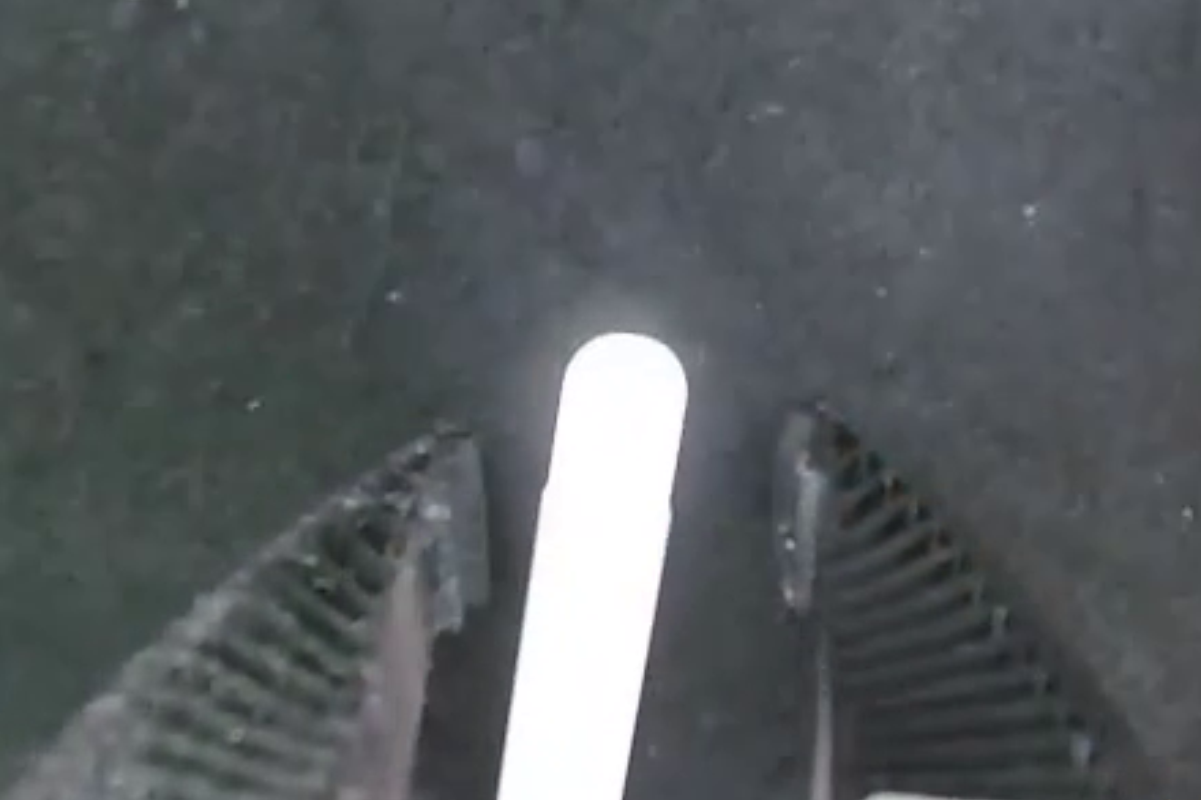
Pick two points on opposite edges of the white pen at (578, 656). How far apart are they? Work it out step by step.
Physical size ≈ 1.3 cm
Edge pixels: (520, 649), (644, 665)
Size in pixels = √((644 − 520)² + (665 − 649)²) = 125 px
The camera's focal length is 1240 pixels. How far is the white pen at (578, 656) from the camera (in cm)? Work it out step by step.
Depth = focal length × physical size / size in pixels = 1240 × 1.3 / 125 = 12.9 cm
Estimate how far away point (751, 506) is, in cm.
12.7
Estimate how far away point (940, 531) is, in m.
0.108
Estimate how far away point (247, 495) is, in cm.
12.4
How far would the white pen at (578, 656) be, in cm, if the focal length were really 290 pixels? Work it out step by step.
Depth = focal length × physical size / size in pixels = 290 × 1.3 / 125 = 3.0 cm
